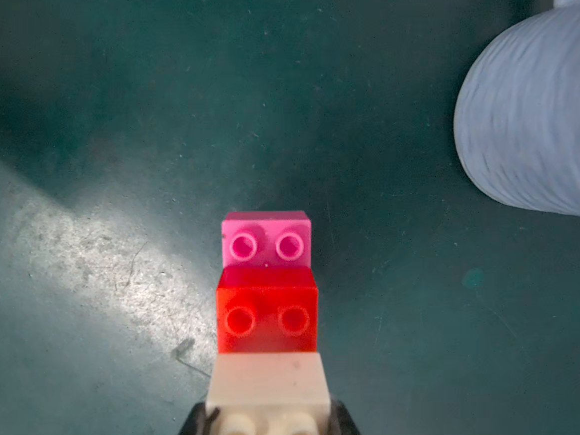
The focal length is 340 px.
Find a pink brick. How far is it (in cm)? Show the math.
Pixel: (267, 239)
Endpoints: (222, 239), (310, 239)
Span in the image = 310 − 222 = 88 px
Actual span ≈ 2.9 cm
Depth = focal length × actual span ÷ span in the image = 340 × 2.9 ÷ 88 = 11.2 cm
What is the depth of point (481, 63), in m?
0.19
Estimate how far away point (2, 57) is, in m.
0.20
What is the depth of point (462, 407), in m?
0.25
